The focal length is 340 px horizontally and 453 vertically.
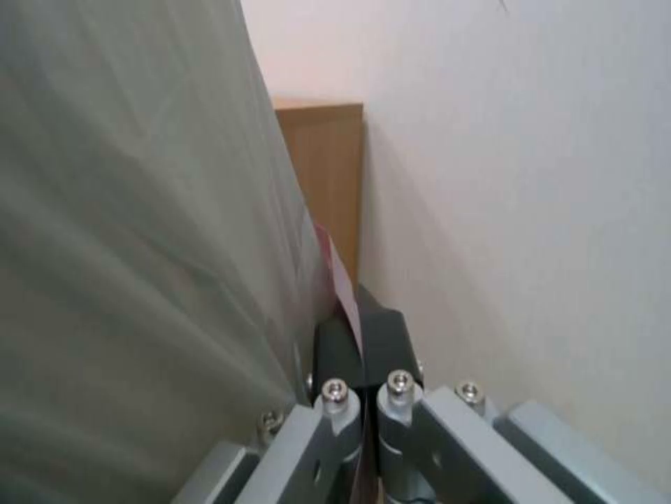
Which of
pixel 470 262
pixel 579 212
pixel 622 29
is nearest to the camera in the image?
pixel 622 29

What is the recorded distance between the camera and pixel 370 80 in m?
0.513

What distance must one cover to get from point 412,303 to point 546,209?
0.224 metres

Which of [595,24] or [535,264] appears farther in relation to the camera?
[535,264]

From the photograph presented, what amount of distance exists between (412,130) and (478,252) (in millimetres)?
169

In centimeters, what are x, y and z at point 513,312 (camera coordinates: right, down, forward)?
(26.6, 6.7, 50.9)

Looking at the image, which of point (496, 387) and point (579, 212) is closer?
point (579, 212)

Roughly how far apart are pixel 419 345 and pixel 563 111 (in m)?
0.332

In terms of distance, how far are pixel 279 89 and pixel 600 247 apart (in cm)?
50.6

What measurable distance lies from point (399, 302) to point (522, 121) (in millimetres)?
274

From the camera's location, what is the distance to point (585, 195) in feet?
1.432

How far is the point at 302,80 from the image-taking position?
55.6 centimetres

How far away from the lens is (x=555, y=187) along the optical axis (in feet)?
1.472

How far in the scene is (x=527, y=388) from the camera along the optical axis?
1.734ft

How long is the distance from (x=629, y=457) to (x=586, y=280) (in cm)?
21.7

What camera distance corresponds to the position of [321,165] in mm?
419

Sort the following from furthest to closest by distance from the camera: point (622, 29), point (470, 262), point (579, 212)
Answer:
point (470, 262), point (579, 212), point (622, 29)

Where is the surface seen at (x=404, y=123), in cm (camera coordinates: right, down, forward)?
(10.1, -14.6, 50.8)

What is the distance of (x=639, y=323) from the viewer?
44.6 cm

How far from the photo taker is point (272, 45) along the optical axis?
56.3 centimetres

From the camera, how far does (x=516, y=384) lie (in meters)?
0.534

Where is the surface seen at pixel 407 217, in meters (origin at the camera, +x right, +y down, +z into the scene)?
(0.113, -0.043, 0.541)

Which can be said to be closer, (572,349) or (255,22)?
(572,349)
